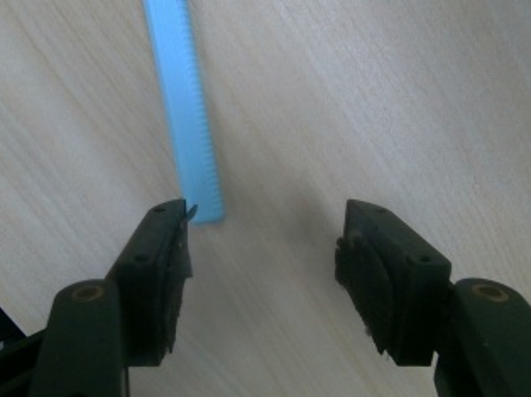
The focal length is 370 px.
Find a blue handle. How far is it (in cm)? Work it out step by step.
Location: (186, 110)
Edges: (166, 113), (206, 106)
Span in pixels = sqrt((206 - 166)**2 + (113 - 106)**2) = 41 px
Real span ~ 1.3 cm
Distance from the camera = focal length * real span / span in pixels = 370 * 1.3 / 41 = 11.7 cm
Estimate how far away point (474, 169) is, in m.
0.126
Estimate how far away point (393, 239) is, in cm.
7.6
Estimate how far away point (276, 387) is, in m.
0.148
